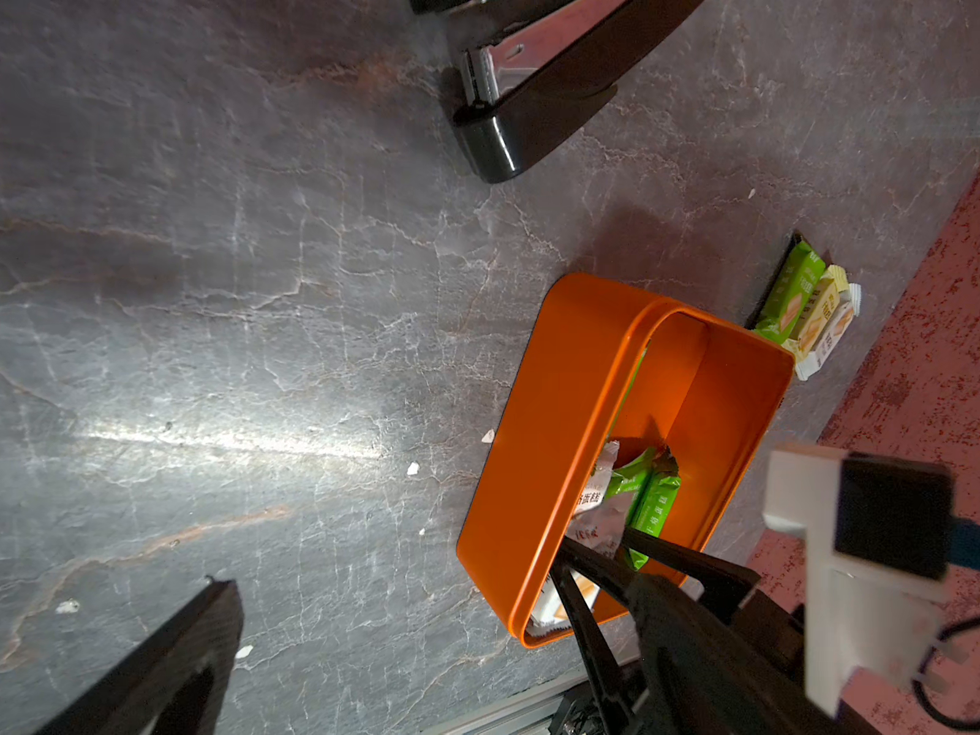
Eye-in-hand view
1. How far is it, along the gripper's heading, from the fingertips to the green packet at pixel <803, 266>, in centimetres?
26.5 centimetres from the fingertips.
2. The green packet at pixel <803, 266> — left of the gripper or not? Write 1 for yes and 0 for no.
0
